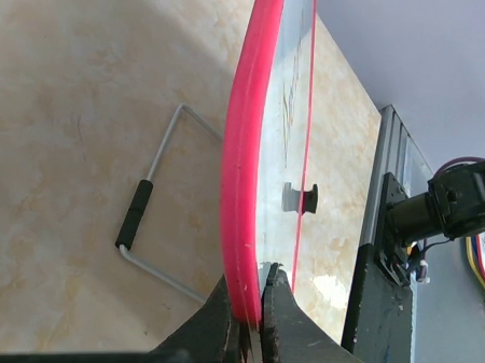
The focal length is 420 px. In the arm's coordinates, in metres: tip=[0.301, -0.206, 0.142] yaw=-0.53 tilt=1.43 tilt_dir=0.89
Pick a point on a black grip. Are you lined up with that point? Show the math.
Black grip: pixel (134, 214)
Going straight down, the gripper lands at: (90, 340)
Error right in the image ~ 0.012 m
Error up in the image ~ 0.082 m
Image right, in the arm's axes = (cos(yaw), sin(yaw)) = (cos(-0.53), sin(-0.53)) = (0.863, -0.506)
Image up, in the arm's axes = (-sin(yaw), cos(yaw)) = (0.506, 0.863)
Move = error right * image right + error up * image up = 0.012 * (0.863, -0.506) + 0.082 * (0.506, 0.863) = (0.052, 0.065) m
Goal = tip + move = (0.301, -0.206) + (0.052, 0.065) = (0.353, -0.141) m
Distance to move = sqrt(0.052**2 + 0.065**2) = 0.083 m
Lined up (within 0.02 m)? 0.083 >= 0.02, so no
